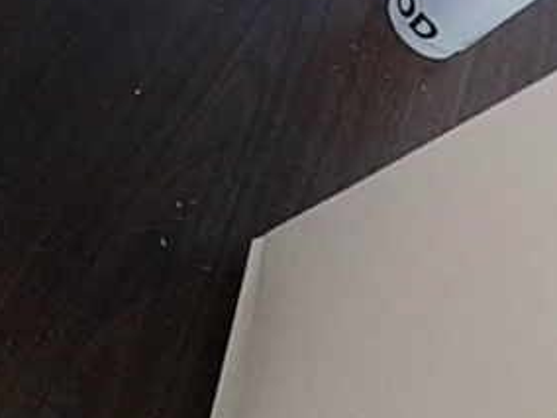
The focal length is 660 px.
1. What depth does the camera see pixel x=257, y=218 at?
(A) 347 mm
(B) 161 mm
A
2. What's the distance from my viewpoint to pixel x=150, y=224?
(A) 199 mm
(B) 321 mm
B
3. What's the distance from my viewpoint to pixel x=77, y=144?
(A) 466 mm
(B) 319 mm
B
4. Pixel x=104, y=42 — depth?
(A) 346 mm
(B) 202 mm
A
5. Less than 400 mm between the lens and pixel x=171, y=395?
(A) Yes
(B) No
A
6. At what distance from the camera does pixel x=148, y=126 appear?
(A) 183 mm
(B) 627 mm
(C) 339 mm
C
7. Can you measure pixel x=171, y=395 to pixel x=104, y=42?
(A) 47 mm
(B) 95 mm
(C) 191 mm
C
